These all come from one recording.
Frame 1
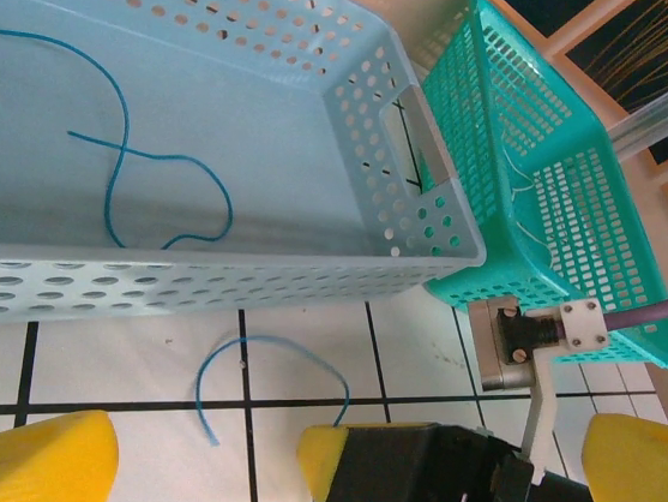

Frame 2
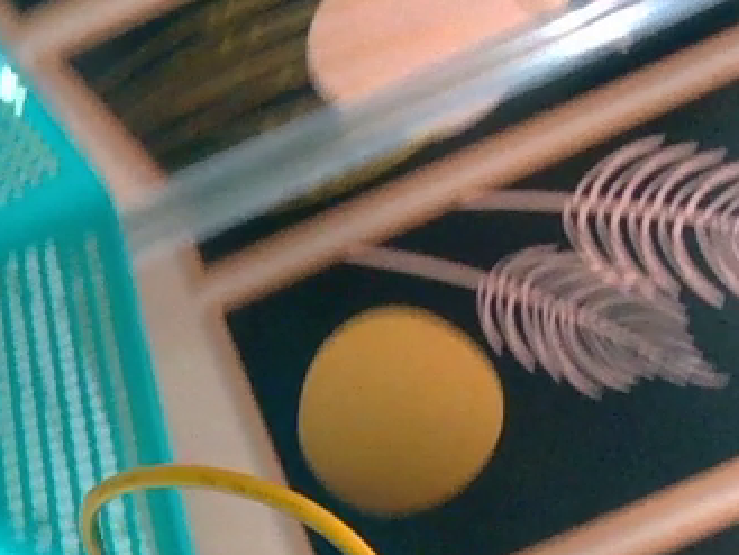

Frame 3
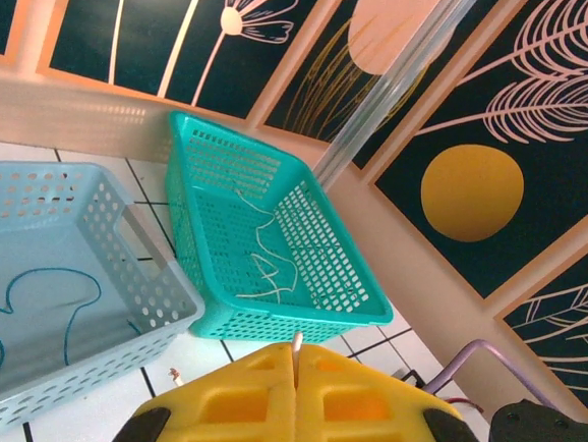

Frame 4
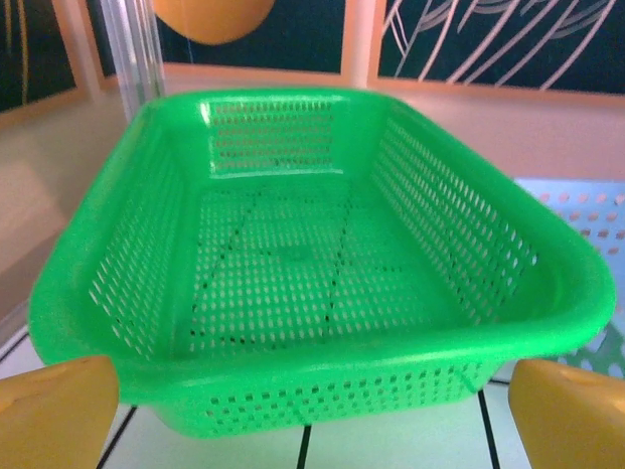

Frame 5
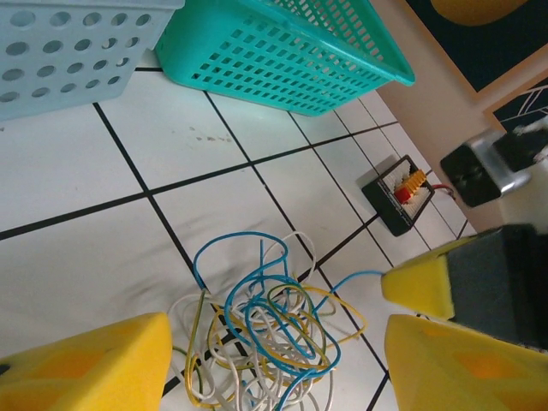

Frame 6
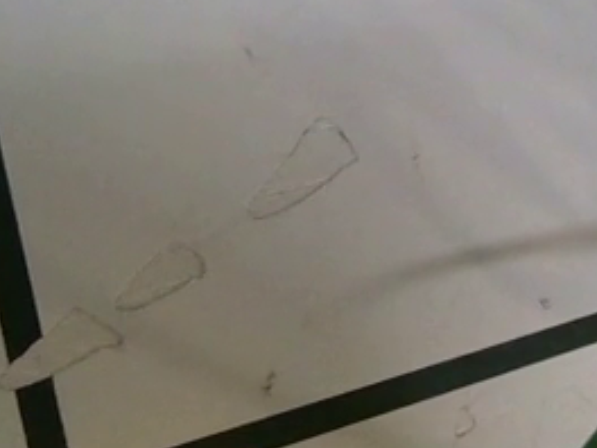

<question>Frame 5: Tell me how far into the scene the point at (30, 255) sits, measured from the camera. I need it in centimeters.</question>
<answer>15.6 cm</answer>
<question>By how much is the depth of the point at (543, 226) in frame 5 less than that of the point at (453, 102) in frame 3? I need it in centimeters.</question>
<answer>55.0 cm</answer>
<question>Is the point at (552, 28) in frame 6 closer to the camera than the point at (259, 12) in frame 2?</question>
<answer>Yep</answer>
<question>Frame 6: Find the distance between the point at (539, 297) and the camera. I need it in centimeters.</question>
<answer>11.7 cm</answer>
